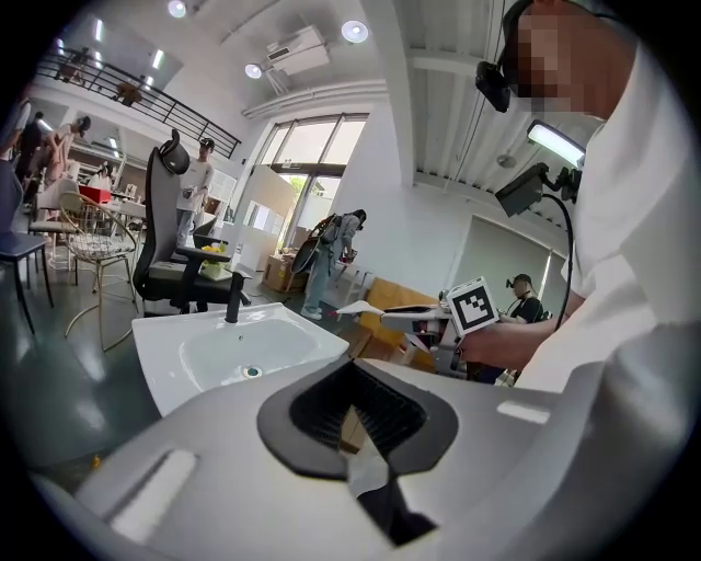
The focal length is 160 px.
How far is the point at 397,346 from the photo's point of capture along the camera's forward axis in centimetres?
245.1

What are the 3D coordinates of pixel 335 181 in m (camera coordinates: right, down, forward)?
(-0.322, -2.168, 3.380)

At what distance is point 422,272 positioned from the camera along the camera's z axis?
8.237 ft

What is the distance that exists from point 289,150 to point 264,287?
4035 mm

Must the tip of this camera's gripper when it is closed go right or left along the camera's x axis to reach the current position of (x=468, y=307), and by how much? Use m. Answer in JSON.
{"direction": "right", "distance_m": 0.165}

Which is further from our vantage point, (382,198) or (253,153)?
(253,153)

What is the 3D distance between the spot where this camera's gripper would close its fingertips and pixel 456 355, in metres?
0.228

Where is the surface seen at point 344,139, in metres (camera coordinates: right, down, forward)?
(-0.137, -3.368, 3.322)

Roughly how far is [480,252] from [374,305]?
1.986 meters

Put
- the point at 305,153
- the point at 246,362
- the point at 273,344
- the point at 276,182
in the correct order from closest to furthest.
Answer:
1. the point at 246,362
2. the point at 273,344
3. the point at 276,182
4. the point at 305,153

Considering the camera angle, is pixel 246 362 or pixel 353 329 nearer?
pixel 246 362

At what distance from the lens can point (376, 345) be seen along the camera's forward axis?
7.570 ft

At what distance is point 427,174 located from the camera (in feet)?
7.864

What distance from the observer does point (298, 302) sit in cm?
237.0

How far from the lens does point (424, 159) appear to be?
2076 millimetres

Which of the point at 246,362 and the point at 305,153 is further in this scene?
the point at 305,153

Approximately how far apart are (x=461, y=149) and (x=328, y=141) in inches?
127.41

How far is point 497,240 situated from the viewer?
2.200 metres

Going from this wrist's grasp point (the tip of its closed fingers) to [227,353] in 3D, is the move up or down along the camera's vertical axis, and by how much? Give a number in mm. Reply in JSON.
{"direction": "down", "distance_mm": 172}

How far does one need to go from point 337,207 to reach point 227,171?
452.8cm

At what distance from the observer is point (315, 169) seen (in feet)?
11.385

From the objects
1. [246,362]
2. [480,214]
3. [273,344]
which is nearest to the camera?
[246,362]

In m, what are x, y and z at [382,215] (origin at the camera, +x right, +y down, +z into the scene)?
(0.563, -1.084, 2.715)

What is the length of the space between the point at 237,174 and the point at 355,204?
4.256m

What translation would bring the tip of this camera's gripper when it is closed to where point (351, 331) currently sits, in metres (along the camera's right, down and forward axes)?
(0.005, 0.699, 2.142)

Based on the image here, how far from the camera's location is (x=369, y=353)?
203.7cm

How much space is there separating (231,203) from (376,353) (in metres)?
5.356
